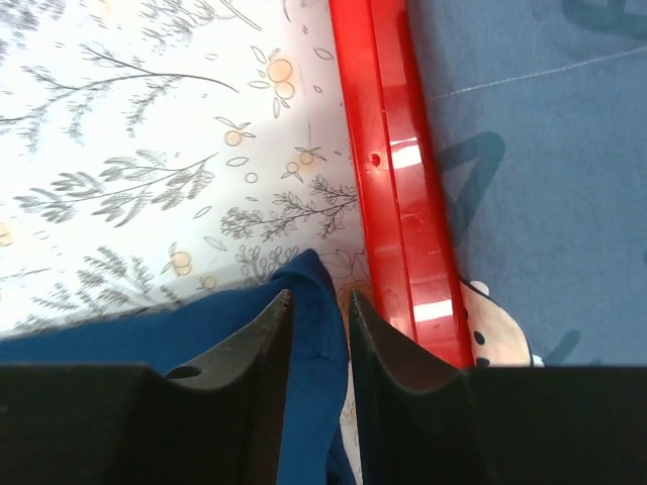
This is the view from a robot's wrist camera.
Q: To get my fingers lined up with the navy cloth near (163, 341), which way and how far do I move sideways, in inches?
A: Should be 3.4 in left.
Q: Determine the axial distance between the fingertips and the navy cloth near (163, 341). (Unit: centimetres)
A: The navy cloth near (163, 341): 1.7 cm.
